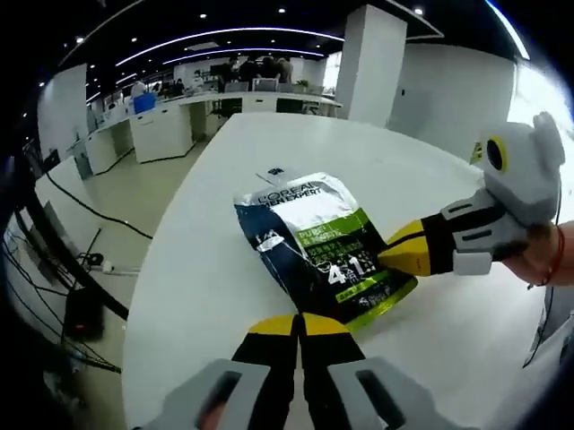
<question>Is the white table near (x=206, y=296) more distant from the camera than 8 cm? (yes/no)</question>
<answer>yes</answer>
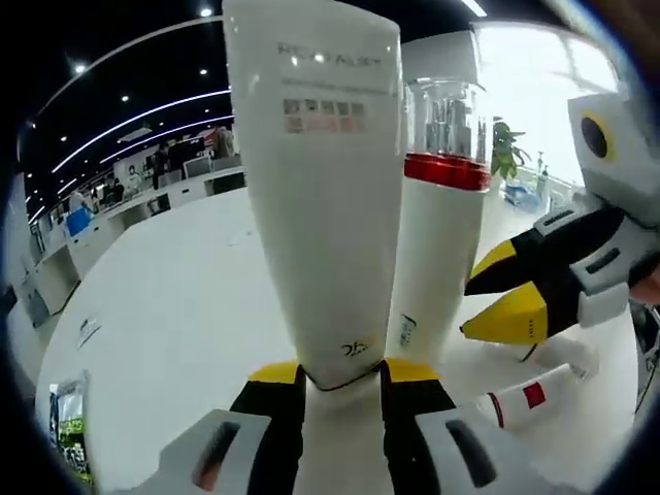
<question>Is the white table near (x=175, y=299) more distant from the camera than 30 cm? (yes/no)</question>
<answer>no</answer>
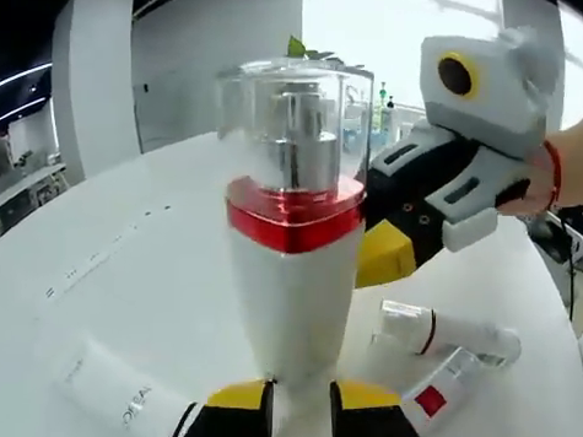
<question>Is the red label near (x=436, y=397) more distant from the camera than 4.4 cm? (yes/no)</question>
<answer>yes</answer>
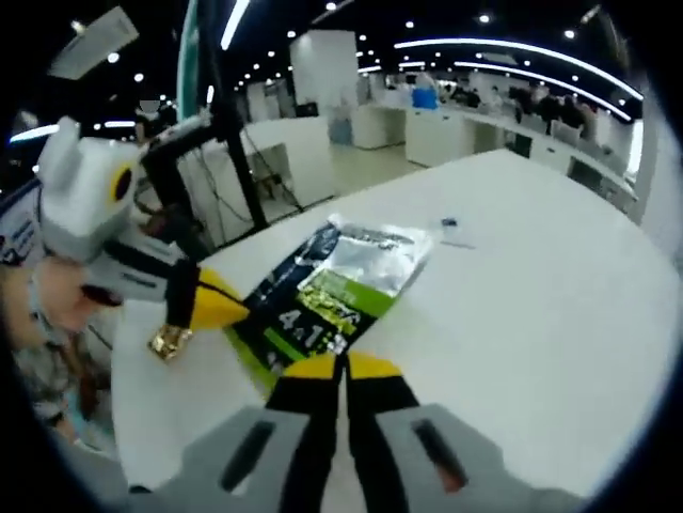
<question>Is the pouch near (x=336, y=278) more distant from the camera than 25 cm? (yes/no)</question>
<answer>no</answer>
